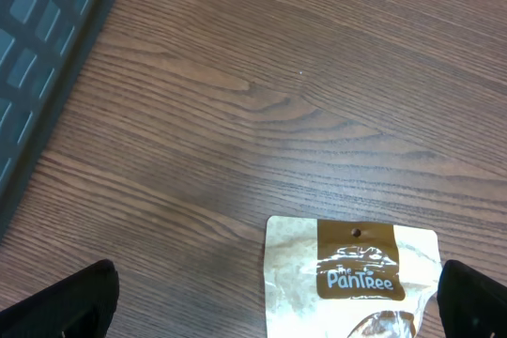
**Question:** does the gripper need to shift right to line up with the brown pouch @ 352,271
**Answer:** Yep.

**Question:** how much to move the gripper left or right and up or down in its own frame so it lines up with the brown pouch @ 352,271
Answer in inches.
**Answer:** Right 2.6 inches, down 4.3 inches.

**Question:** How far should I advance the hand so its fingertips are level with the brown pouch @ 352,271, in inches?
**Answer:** 4.5 inches.

